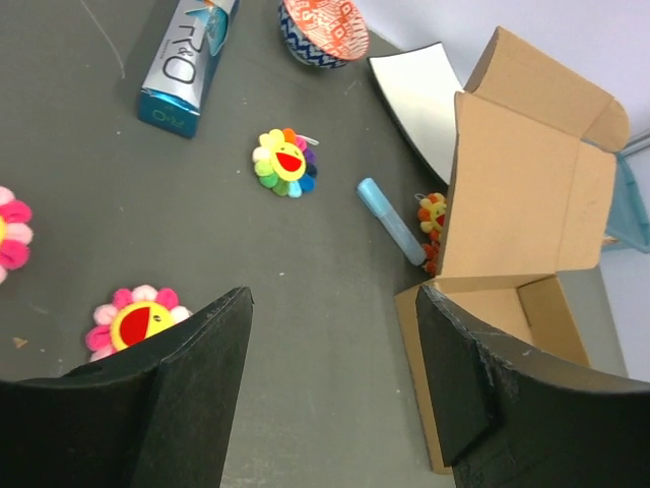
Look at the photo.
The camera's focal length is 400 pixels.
Prompt: Which half of a mirrored copy of this photo contains the pink flower plush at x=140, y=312, left or right?
Response: right

Prompt: If the gripper swept sideways toward the pink flower plush, which of its sides, right or left, would the gripper reach last, as seen from the camera?
Response: left

